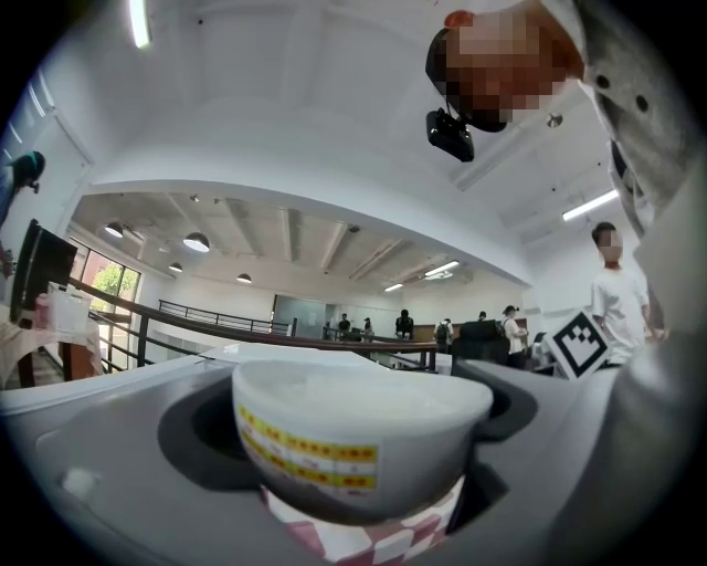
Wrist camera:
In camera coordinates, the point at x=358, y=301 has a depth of 5926 millimeters.
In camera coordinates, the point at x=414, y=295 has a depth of 5837 millimeters.
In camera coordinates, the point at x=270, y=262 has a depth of 5225 millimeters.
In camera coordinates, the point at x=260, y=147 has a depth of 1320 millimeters.
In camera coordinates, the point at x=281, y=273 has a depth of 5290 millimeters.
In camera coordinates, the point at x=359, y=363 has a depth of 463 millimeters.
